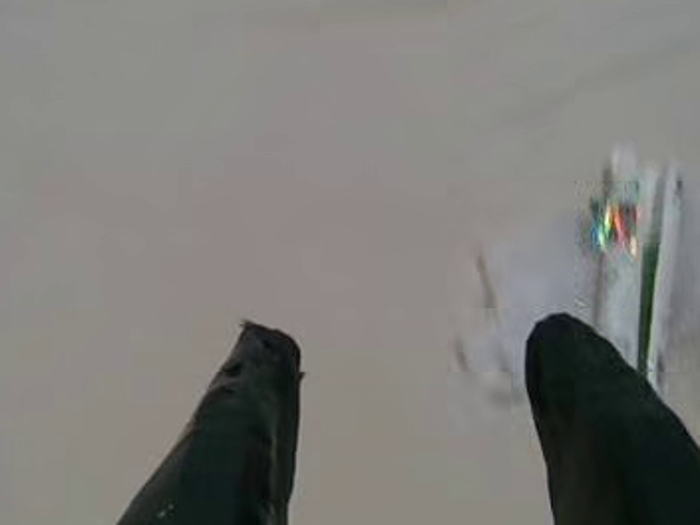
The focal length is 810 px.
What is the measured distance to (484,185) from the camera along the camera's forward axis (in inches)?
14.36

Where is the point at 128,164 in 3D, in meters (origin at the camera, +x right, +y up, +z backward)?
(-0.117, 0.052, -0.427)

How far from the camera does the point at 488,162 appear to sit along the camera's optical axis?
37.3cm

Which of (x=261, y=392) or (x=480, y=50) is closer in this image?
(x=261, y=392)

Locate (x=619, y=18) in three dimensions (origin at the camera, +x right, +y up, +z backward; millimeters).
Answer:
(137, 124, -417)

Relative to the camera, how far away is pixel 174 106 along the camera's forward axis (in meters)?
0.450

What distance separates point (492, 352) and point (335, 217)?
0.103m

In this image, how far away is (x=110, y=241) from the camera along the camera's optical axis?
392mm

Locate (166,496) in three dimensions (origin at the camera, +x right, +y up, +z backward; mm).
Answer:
(-16, -21, -71)

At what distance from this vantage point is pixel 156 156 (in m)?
0.427

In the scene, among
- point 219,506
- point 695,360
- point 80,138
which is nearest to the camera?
point 219,506

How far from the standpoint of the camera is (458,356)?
1.026 ft

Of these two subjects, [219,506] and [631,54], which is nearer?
[219,506]

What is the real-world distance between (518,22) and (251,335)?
371 mm

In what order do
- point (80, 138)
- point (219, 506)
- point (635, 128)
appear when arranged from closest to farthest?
point (219, 506), point (635, 128), point (80, 138)

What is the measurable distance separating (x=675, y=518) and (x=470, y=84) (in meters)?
0.360

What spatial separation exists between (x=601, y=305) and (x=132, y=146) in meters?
0.261

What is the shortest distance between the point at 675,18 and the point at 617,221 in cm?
14.2

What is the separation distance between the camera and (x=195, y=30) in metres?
0.494

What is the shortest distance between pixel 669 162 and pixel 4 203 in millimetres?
330

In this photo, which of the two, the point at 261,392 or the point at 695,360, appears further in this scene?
the point at 695,360

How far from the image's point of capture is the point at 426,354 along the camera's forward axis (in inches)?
12.46

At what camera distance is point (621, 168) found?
1.140 ft
